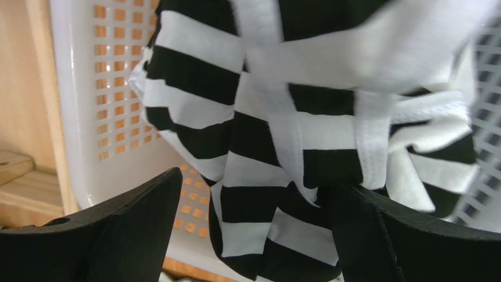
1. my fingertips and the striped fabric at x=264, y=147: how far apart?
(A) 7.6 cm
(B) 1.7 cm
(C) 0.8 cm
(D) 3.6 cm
D
